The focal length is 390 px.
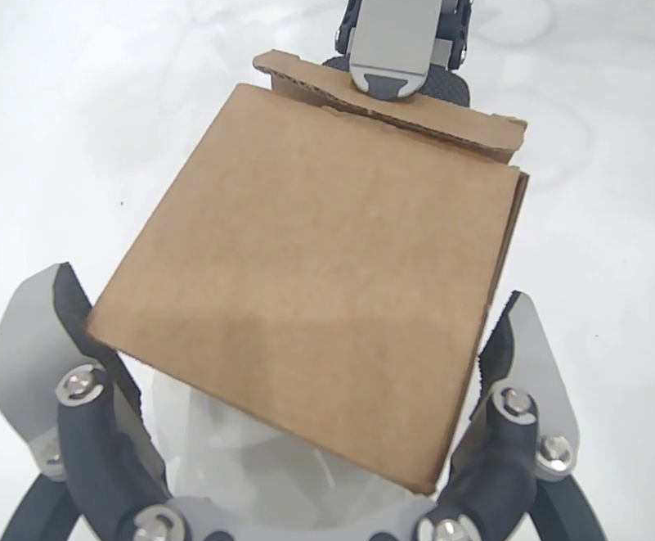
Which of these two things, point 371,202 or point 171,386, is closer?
point 371,202

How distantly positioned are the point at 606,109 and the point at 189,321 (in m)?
0.249

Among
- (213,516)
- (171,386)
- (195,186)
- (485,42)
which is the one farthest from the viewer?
(485,42)

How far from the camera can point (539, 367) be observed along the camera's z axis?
3.75 inches

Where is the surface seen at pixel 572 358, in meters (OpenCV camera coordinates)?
(0.102, 0.036, 0.164)

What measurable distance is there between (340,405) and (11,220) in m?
0.202

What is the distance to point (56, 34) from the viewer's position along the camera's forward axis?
243 mm

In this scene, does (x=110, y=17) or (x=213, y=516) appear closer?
(x=213, y=516)

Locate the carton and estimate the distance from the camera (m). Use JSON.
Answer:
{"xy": [316, 280], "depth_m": 0.095}

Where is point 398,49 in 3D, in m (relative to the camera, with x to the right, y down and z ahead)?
(0.018, -0.057, 0.102)

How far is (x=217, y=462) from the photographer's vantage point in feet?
0.479

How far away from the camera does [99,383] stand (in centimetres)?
7.7

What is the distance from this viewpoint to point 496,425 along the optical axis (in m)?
0.079

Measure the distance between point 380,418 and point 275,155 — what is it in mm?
74

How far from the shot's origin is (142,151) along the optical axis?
204 millimetres

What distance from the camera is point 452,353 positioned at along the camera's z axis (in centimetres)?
8.9

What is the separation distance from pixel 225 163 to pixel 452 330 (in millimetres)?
74

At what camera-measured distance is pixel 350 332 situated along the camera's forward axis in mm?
90
